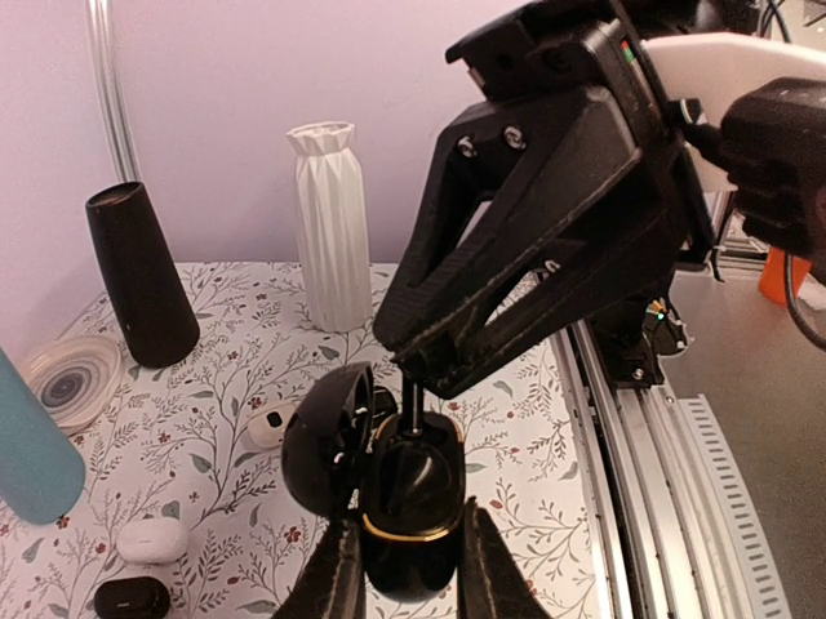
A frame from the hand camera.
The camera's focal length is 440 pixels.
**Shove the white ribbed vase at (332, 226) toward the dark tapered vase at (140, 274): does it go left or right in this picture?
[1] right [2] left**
2

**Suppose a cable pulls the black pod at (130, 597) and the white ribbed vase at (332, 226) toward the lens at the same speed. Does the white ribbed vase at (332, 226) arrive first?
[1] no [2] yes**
1

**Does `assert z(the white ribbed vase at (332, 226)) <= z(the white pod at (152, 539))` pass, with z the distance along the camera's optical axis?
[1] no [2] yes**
1

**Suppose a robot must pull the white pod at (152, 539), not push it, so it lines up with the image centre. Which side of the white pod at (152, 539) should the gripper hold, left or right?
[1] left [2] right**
2

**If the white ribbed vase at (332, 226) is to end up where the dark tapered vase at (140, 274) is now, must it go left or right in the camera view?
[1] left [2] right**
1

